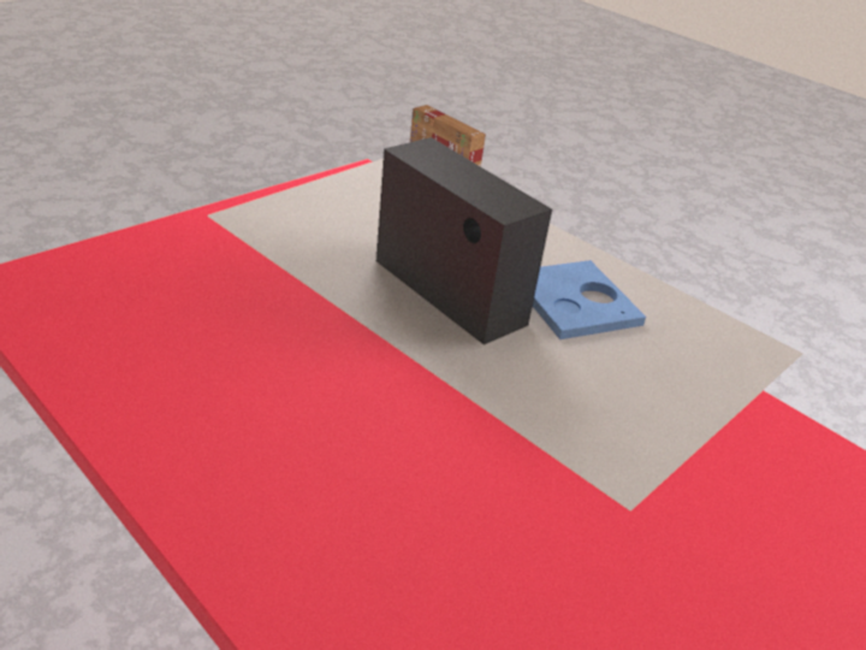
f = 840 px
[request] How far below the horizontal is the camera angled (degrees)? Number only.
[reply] 35
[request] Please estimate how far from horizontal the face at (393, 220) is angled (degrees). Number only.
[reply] 90
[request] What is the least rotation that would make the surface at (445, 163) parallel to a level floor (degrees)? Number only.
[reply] 0
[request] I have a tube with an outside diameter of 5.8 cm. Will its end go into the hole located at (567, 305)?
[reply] No.
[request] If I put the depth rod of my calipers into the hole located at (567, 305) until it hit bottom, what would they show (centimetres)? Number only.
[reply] 0.4
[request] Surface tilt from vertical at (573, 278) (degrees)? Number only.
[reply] 90
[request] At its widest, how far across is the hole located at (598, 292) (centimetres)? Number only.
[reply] 4.8
